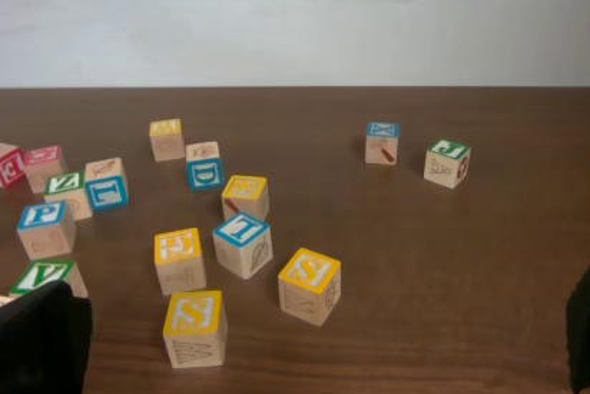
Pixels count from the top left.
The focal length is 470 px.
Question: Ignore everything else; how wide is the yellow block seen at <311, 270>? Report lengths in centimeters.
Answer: About 3.0 centimeters

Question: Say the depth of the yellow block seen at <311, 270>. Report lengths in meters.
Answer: About 0.294 meters

